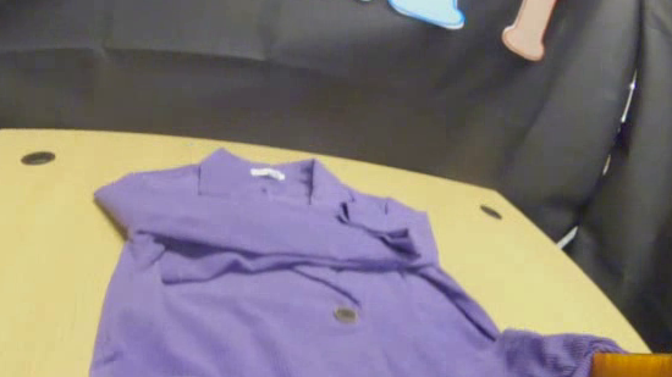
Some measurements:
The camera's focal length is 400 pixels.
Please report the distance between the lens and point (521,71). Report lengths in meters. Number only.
0.865
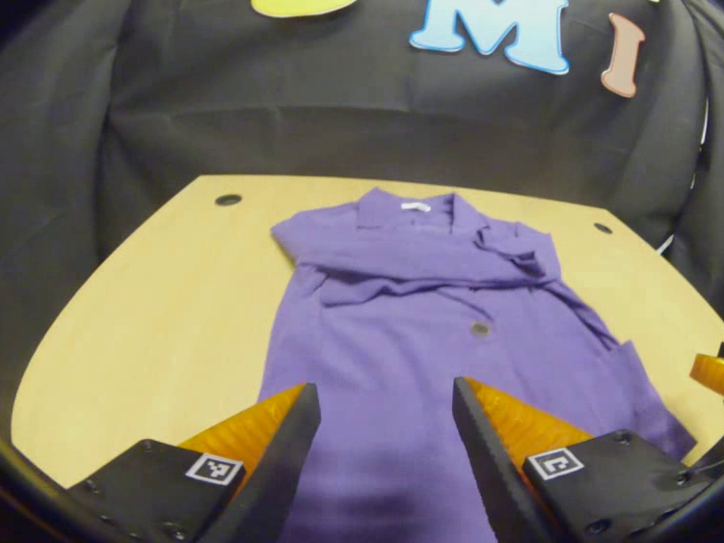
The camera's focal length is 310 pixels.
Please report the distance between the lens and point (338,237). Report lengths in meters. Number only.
0.423
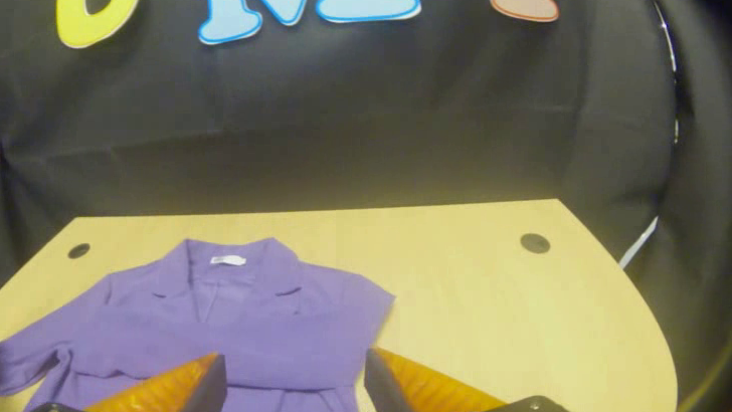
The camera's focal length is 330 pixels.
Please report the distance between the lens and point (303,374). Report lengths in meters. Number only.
0.262
